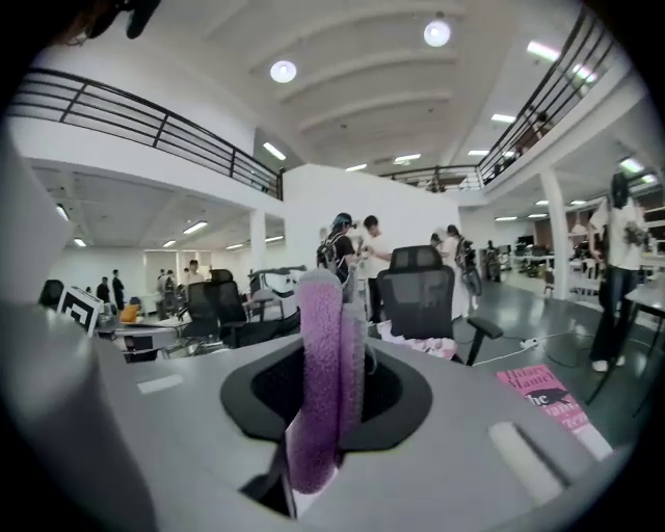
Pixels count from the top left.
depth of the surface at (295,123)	4581 millimeters
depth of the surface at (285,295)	2546 millimeters
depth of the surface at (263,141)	4579 millimeters
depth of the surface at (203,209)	3030 millimeters
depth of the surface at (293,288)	2865 millimeters
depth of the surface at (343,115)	4382 millimeters
